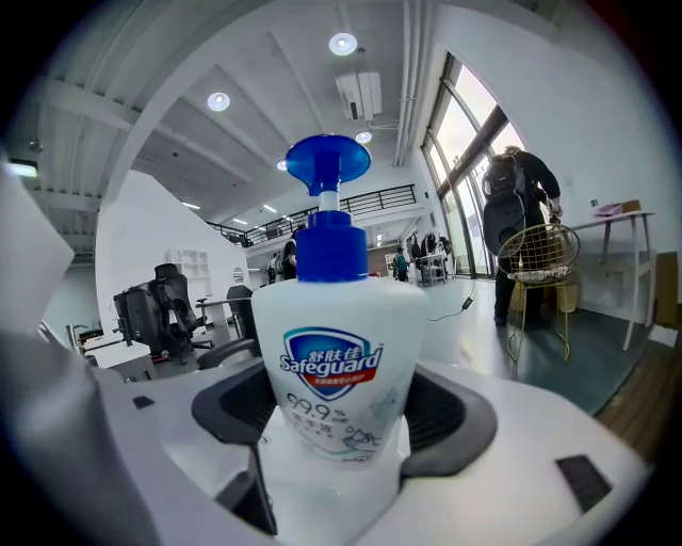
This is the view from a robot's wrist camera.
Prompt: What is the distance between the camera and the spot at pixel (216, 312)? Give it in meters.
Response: Approximately 3.204 meters

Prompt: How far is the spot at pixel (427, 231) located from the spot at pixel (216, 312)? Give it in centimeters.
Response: Approximately 661.7 centimeters

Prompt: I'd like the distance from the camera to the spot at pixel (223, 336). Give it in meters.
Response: Approximately 2.354 meters

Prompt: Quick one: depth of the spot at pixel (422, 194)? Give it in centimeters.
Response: Approximately 468.9 centimeters

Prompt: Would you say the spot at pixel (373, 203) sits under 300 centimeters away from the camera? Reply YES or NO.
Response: NO

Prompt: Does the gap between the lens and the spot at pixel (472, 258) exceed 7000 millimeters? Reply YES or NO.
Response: NO

